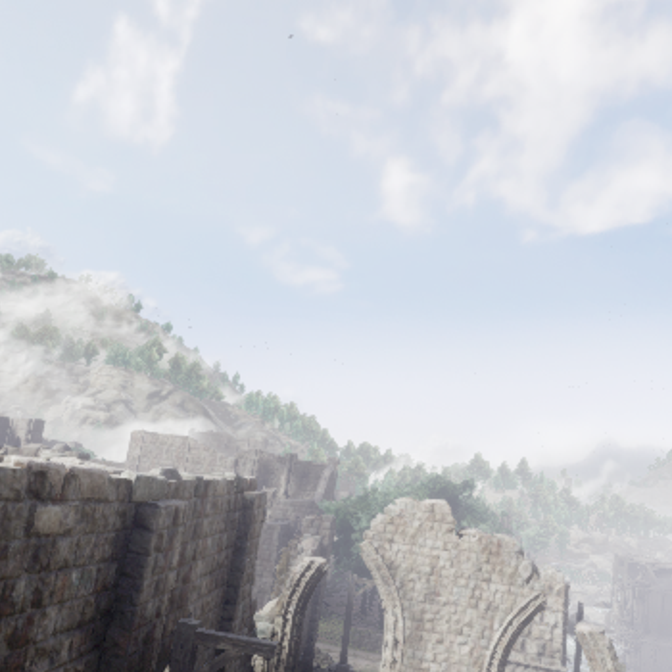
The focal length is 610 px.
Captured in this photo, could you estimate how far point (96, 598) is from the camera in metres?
8.57

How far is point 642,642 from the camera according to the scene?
2993 inches

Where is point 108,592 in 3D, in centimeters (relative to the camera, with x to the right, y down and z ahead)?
(-329, 378, 887)

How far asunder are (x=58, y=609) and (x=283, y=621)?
38.2 feet

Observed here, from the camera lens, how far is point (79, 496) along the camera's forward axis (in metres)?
7.82

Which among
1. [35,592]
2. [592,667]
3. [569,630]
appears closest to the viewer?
[35,592]

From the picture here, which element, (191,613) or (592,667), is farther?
(592,667)

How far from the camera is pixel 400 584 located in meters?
17.9

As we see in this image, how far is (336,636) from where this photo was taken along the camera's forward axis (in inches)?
1416

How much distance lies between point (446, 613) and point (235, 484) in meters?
8.01

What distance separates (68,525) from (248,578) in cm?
830

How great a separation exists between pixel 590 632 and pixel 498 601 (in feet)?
8.43

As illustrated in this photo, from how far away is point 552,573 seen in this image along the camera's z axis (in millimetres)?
27979

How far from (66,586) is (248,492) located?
723cm

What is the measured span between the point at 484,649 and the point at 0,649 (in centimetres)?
1423

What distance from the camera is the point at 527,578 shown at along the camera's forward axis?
17.4m

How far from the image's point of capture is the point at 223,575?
13945 millimetres

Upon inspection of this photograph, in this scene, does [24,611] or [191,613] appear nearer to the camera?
[24,611]

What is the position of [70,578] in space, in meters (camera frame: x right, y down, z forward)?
(-3.39, 3.16, 7.83)

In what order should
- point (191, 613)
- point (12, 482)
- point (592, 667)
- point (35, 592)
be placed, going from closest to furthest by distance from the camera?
point (12, 482) < point (35, 592) < point (191, 613) < point (592, 667)

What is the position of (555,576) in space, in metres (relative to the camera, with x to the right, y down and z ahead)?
(9.73, 10.82, 26.64)

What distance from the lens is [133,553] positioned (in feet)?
30.3

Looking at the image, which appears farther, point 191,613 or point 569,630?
point 569,630
